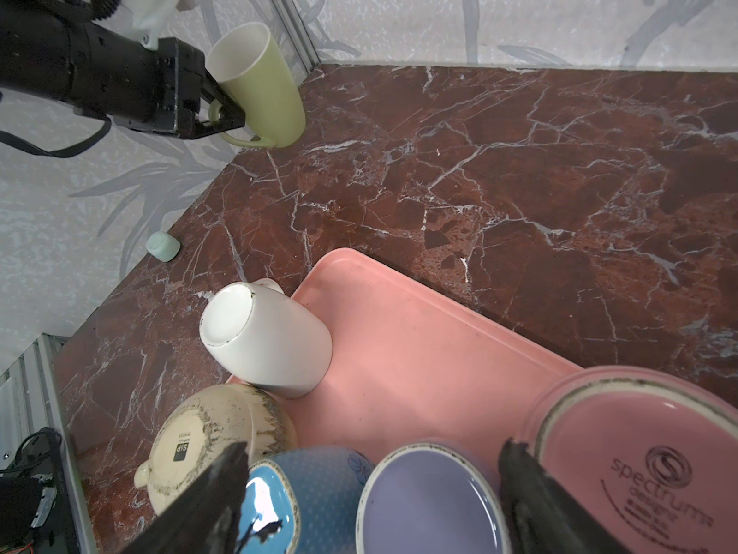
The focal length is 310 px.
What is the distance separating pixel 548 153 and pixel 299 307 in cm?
30.1

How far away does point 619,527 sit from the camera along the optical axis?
10.5cm

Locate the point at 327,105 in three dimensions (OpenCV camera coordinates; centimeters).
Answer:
(-7.5, -28.7, 56.2)

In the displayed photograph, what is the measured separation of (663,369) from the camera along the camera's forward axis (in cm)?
21.3

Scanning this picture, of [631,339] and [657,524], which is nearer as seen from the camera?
[657,524]

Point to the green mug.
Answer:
(259, 93)

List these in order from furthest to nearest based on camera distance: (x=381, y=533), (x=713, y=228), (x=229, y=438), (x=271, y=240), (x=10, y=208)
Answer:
(x=10, y=208) > (x=271, y=240) > (x=713, y=228) > (x=229, y=438) > (x=381, y=533)

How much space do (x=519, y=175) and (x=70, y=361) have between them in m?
0.679

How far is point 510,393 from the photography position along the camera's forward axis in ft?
0.777

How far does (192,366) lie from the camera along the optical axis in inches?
14.97

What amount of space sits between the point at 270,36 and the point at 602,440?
0.401 m

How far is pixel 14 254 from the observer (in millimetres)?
496

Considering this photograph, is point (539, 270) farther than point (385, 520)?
Yes

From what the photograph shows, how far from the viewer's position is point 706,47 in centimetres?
32.3

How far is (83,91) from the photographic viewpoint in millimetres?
224

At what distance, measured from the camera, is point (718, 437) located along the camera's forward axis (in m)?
0.105

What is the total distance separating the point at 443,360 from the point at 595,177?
222 millimetres

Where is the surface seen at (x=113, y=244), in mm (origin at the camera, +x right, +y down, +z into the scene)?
(-477, -57, 583)
